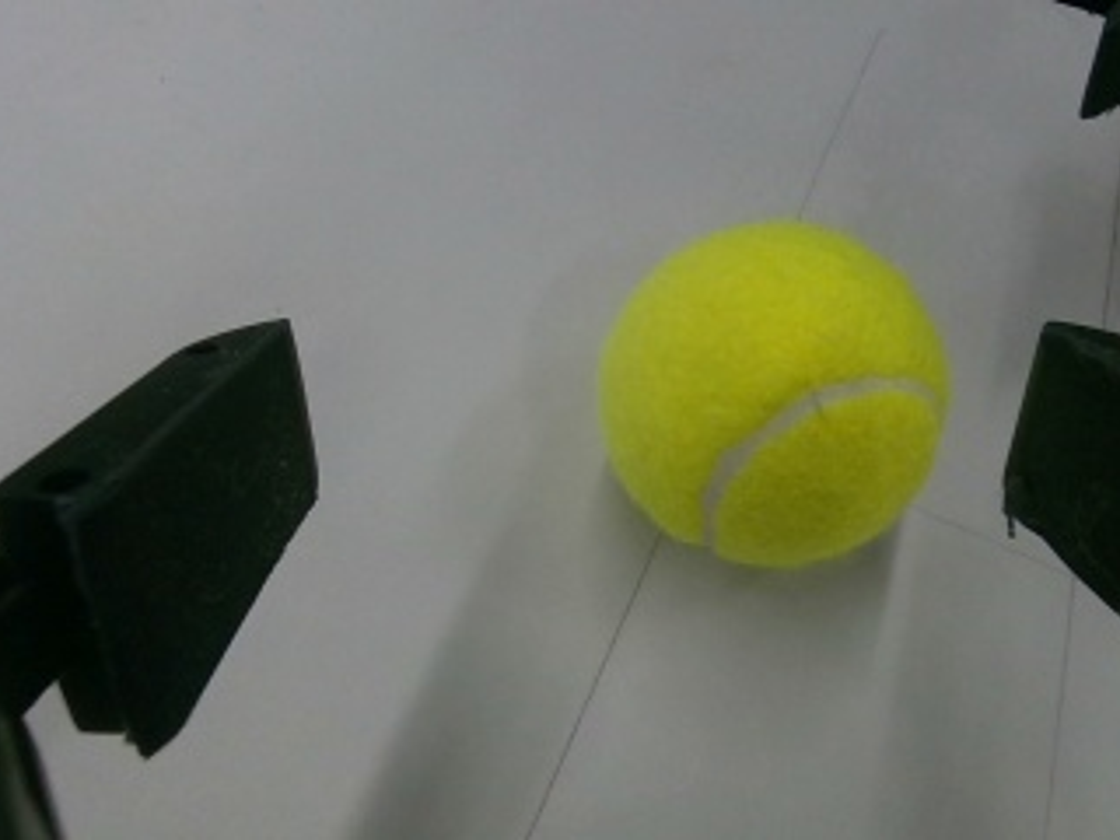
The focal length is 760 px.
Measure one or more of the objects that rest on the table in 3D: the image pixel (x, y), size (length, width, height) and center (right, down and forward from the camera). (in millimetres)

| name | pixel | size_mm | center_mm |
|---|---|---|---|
| yellow tennis ball | [771, 393] | [56, 49, 65] | [37, 3, 145] |

